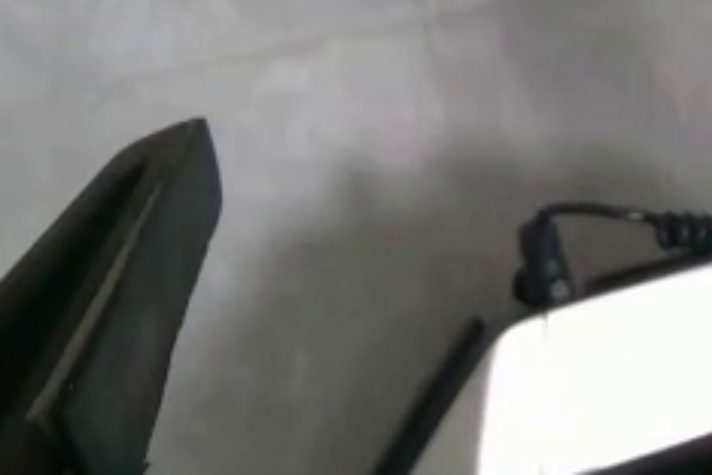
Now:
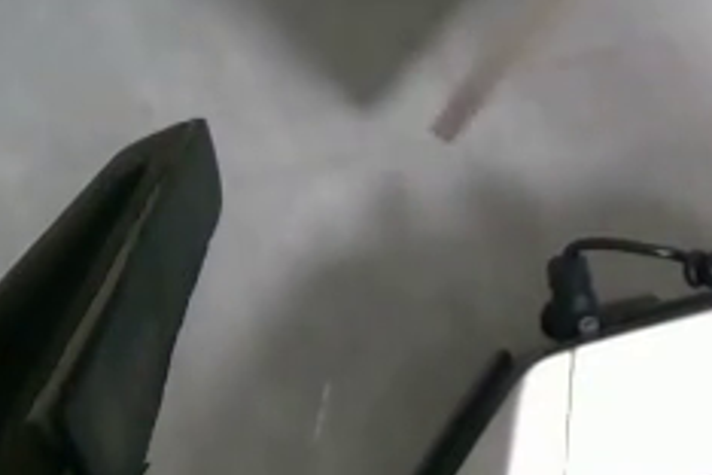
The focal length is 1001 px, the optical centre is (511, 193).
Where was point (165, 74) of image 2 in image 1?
out of view
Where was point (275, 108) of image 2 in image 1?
out of view
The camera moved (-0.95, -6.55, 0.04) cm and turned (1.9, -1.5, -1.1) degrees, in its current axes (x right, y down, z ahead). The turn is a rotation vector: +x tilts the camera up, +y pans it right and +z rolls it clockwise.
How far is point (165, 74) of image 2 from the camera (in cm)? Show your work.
Same point in image 1: out of view, so can't triangulate
Depth ≈ 75.1 cm
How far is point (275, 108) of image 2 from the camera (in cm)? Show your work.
Same point in image 1: out of view, so can't triangulate
Depth ≈ 76.5 cm
